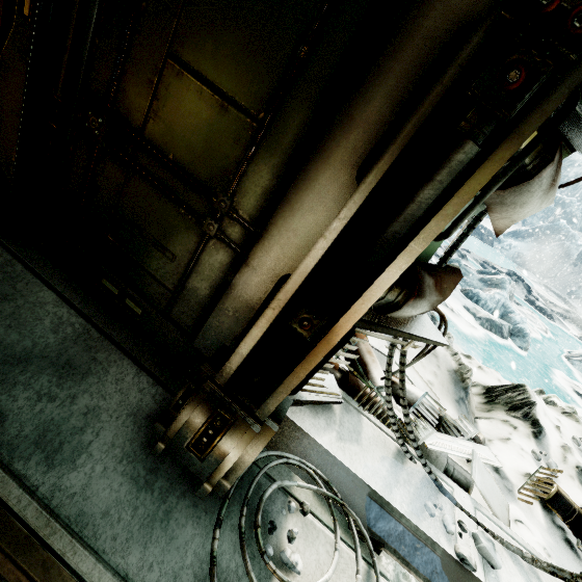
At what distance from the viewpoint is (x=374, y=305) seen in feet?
5.77

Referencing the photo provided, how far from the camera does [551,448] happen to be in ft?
14.2

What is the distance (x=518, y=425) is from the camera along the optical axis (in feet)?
14.9

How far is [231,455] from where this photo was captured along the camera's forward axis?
58.1 inches

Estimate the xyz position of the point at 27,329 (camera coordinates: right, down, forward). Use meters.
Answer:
(-1.33, 0.20, 1.64)

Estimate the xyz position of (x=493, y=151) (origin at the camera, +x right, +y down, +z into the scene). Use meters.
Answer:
(0.57, -0.39, 0.94)

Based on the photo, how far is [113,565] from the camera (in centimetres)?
122

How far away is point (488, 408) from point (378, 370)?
109 inches

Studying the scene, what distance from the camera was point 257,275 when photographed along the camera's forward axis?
1.54m

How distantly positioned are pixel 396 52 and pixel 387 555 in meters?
2.36

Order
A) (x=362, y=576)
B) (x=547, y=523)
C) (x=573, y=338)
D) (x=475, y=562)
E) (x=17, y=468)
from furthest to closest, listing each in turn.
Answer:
(x=573, y=338) > (x=547, y=523) > (x=475, y=562) > (x=362, y=576) > (x=17, y=468)

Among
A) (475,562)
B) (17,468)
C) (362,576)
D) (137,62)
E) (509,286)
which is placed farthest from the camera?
(509,286)

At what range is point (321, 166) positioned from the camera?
1273mm

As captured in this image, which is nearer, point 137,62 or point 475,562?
point 137,62

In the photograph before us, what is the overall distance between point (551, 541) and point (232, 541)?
10.8 feet

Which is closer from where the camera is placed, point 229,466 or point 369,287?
point 369,287

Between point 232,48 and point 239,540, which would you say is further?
point 239,540

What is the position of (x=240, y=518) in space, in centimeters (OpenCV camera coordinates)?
(-24, 105, 156)

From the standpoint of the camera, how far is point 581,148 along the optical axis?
1.55 meters

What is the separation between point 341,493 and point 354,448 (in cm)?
37

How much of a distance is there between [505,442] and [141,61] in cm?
515

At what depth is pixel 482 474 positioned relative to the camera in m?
2.80

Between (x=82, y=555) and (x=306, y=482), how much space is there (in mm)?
1106
